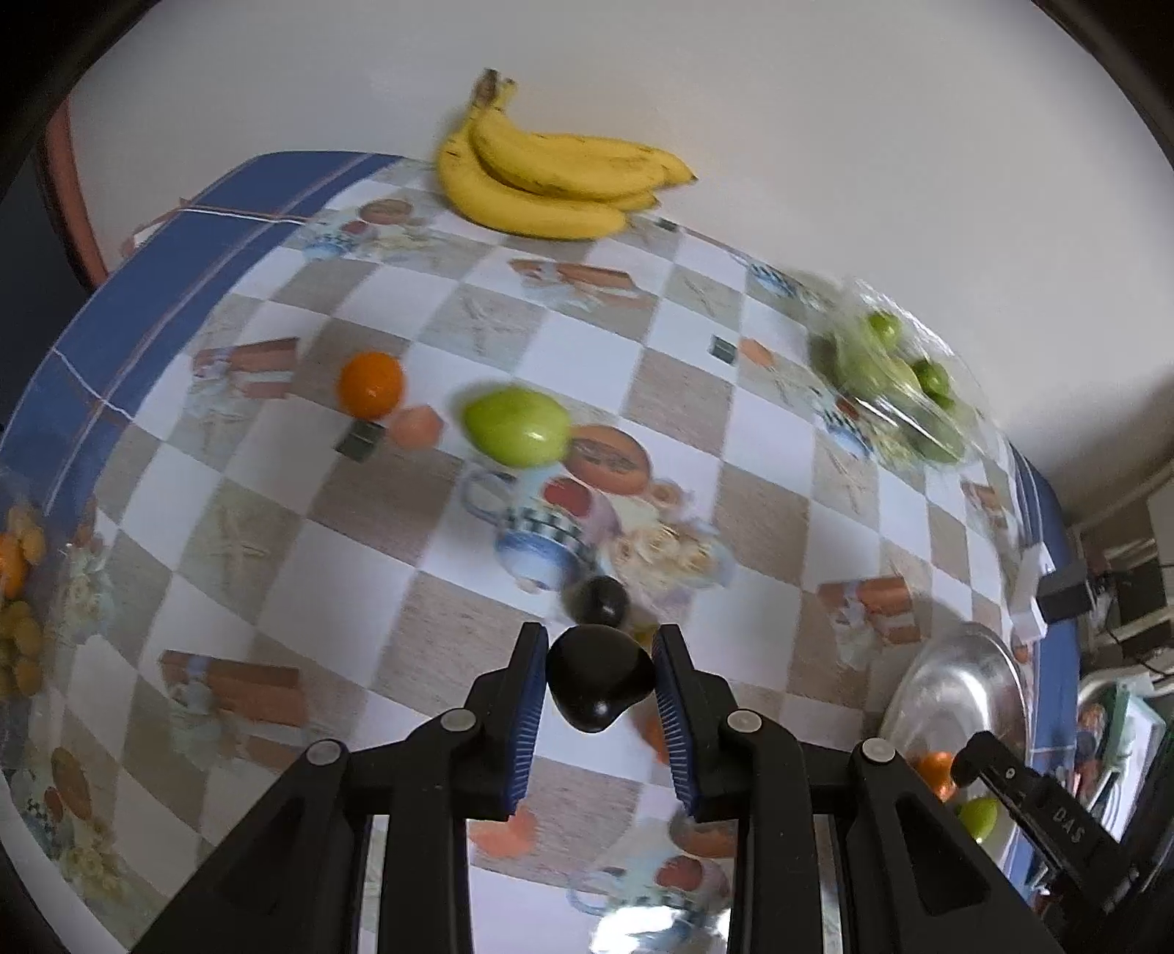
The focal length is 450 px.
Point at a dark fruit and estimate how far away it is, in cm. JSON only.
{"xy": [596, 671], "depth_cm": 11.1}
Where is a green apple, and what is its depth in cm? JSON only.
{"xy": [515, 425], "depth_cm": 20.6}
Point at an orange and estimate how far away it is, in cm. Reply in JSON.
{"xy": [373, 376], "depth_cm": 20.2}
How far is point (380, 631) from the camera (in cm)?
18.7
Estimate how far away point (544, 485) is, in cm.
23.4
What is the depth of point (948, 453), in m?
0.304
